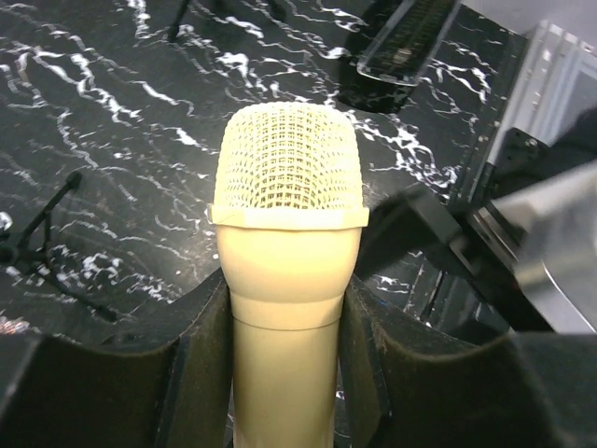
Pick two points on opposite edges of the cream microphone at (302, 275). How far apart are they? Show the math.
Real size ≈ 3.9 cm
Edges: (224, 275), (351, 275)
Apparent size = 351 - 224 = 127 px
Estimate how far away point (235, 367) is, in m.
0.124
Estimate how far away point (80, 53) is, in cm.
45.6
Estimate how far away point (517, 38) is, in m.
0.576
